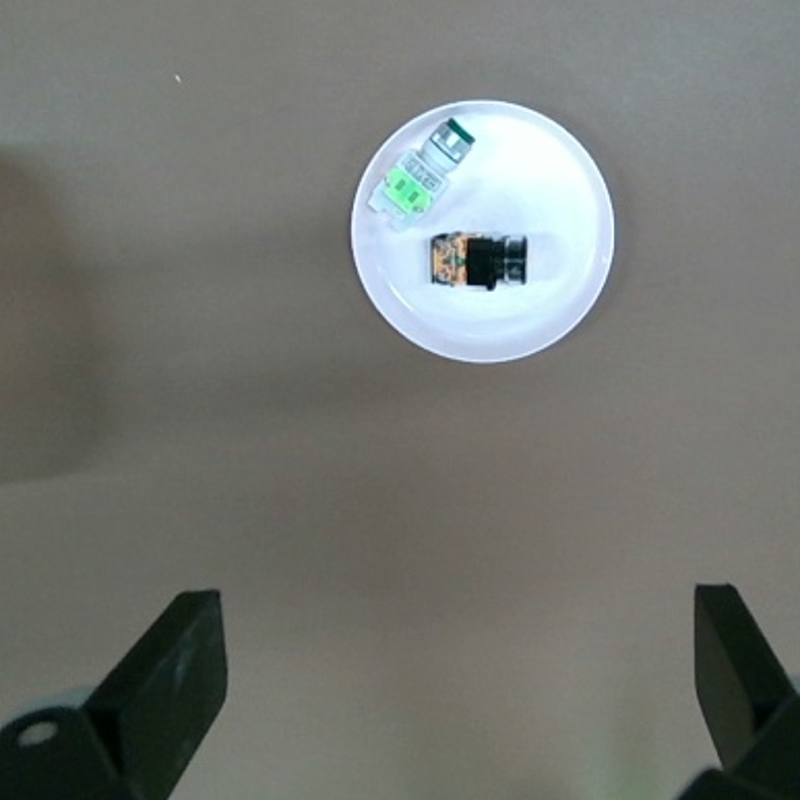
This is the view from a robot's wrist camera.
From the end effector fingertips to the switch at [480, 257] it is 399 mm.
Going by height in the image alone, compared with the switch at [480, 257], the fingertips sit lower.
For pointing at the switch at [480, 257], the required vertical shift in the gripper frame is up.
